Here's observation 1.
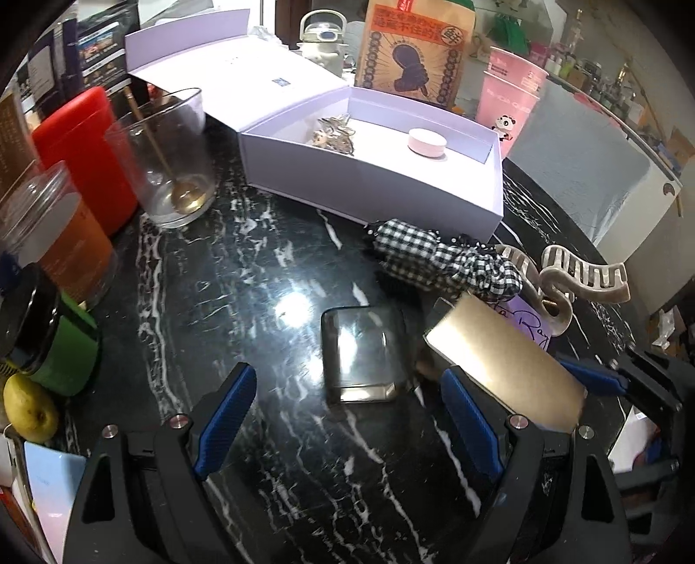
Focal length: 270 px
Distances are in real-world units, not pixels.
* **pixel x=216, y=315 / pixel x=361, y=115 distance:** 0.346 m
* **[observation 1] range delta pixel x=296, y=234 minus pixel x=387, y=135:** -0.112 m
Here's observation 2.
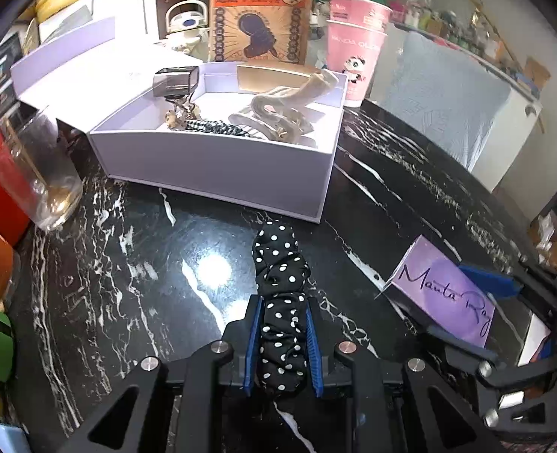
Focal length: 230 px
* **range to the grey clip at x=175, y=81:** 0.192 m
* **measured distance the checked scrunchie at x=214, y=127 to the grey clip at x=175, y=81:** 0.082 m
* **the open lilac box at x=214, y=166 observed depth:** 0.151 m
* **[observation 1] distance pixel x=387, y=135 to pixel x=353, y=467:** 0.370 m
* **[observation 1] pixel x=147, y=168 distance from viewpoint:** 0.140 m
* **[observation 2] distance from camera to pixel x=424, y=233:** 0.166 m
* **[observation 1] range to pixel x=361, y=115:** 0.334 m
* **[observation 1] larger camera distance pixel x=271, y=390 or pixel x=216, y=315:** Pixel x=216, y=315
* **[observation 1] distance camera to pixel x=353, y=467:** 0.121 m
